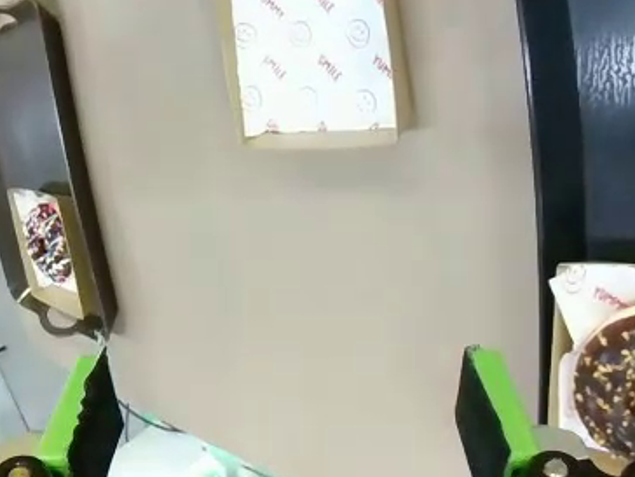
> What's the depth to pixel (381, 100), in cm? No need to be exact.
I'd estimate 38 cm.
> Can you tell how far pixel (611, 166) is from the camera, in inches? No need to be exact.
Its depth is about 12 in.
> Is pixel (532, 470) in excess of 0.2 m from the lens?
no
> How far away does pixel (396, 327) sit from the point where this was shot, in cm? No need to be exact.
That's 44 cm.
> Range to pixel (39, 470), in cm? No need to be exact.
It's about 9 cm away.
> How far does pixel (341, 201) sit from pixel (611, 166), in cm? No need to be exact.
19 cm
